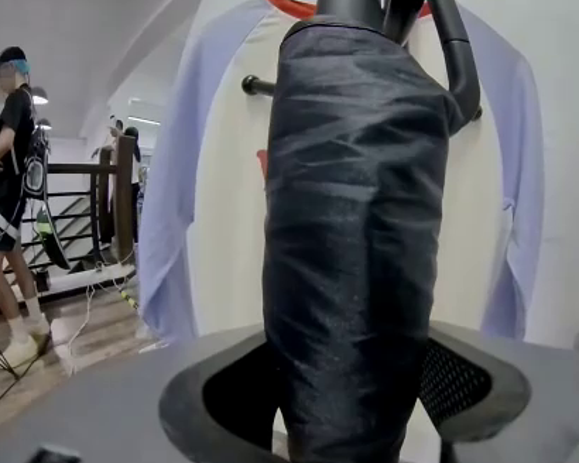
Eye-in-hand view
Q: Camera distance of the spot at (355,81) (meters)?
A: 0.055 meters.
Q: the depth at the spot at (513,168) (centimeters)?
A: 14.5 centimeters.
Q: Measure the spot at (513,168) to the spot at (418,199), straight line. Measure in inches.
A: 8.8 inches.
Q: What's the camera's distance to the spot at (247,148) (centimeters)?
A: 22.2 centimeters.
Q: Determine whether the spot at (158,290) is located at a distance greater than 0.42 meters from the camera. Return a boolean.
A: False
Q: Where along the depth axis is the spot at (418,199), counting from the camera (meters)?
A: 0.060 meters.
